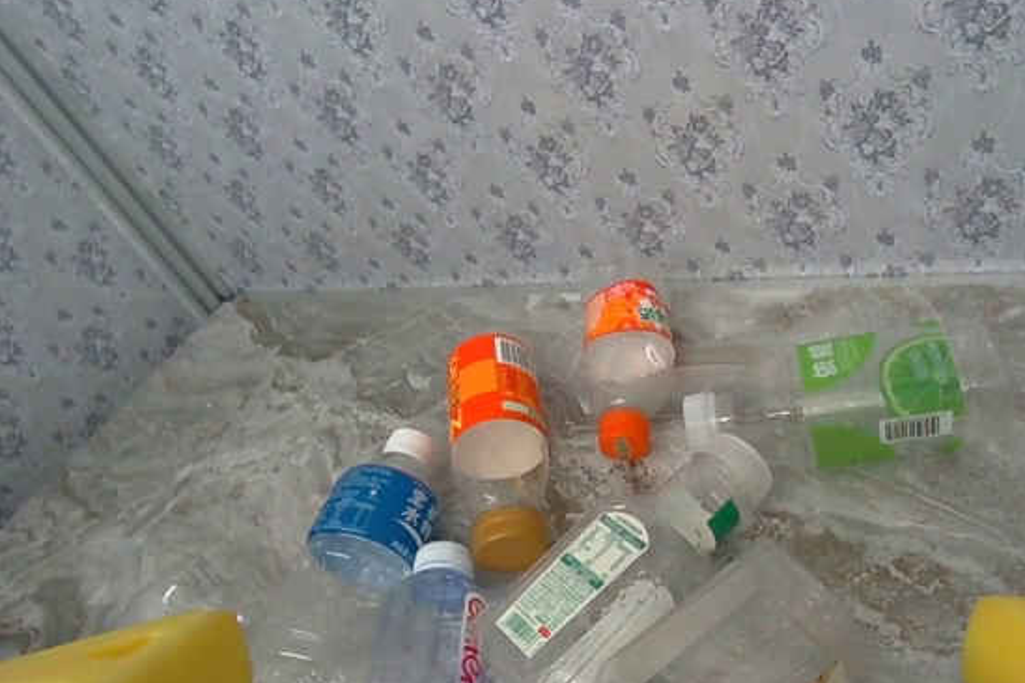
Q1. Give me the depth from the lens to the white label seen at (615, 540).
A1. 13.1 inches

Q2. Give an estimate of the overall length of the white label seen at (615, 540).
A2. 3.0 inches

